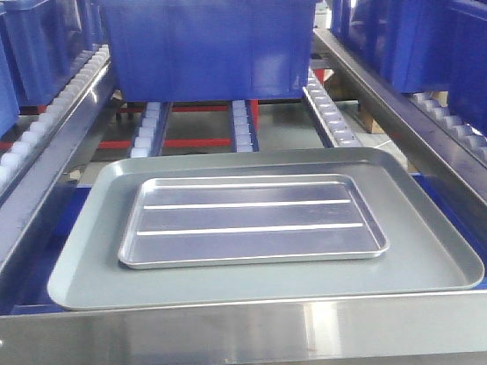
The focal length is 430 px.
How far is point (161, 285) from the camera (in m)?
0.353
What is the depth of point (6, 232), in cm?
39.4
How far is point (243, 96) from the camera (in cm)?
76.0
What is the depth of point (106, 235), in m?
0.413
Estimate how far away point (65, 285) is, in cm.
34.9
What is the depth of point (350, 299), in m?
0.319
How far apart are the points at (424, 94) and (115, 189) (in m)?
0.573
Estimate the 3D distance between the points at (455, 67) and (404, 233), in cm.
39.8
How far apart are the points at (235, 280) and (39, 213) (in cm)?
21.3
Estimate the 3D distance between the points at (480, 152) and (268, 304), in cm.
42.6
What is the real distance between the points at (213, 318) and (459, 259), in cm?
21.6
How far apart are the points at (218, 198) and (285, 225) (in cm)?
8.3
